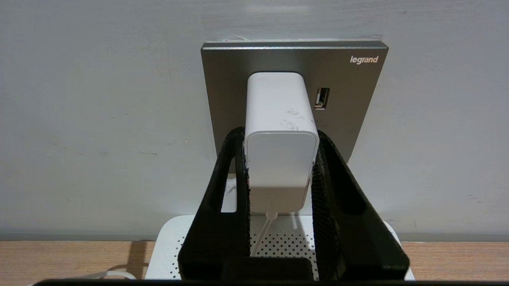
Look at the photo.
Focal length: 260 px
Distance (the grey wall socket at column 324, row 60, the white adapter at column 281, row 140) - 0.05 meters
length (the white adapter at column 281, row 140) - 0.07 meters
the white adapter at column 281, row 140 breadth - 0.03 meters
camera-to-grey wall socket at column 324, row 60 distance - 0.12 meters
